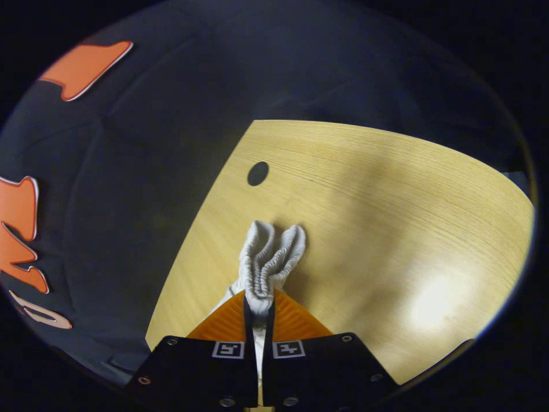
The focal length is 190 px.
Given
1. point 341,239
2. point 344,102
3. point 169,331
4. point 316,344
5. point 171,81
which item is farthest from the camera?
point 344,102

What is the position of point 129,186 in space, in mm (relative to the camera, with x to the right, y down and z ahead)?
(-320, -52, 318)

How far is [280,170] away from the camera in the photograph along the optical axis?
334 millimetres

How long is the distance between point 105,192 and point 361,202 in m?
0.48

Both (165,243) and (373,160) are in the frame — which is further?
(165,243)

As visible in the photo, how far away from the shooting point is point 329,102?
1.522 feet

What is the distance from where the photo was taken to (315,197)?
26.6cm

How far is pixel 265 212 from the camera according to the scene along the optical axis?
1.023 feet

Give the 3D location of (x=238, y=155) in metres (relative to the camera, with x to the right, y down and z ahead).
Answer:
(-0.087, -0.145, 0.445)

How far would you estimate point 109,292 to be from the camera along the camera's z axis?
1.111ft

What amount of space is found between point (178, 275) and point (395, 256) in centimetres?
47.9

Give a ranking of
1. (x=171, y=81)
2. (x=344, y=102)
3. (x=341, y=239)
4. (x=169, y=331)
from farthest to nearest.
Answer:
1. (x=344, y=102)
2. (x=169, y=331)
3. (x=171, y=81)
4. (x=341, y=239)

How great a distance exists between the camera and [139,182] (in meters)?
0.33

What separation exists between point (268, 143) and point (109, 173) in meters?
0.36

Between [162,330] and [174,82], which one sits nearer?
[174,82]

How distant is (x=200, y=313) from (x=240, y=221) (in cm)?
24.1

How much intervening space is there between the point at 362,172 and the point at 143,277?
603 mm

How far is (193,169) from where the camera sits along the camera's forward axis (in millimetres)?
413

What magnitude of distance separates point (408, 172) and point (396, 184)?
0.090 ft

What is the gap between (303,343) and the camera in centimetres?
6.2

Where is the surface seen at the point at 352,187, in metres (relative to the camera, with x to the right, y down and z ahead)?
(0.107, -0.029, 0.235)

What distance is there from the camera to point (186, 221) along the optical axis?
1.454 ft
